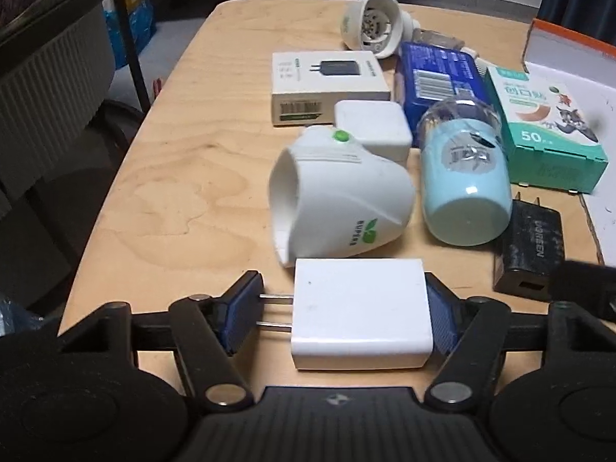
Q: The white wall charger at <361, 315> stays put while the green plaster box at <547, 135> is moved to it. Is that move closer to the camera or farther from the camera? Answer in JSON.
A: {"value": "closer"}
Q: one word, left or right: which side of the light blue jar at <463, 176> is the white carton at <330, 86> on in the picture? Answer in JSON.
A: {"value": "left"}
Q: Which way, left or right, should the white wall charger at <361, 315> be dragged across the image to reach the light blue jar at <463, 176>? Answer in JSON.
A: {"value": "right"}
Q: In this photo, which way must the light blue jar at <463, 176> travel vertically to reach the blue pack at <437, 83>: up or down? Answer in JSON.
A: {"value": "up"}
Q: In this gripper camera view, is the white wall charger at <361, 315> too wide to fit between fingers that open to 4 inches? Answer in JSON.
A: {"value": false}
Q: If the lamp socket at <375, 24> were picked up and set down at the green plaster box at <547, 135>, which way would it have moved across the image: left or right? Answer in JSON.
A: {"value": "right"}
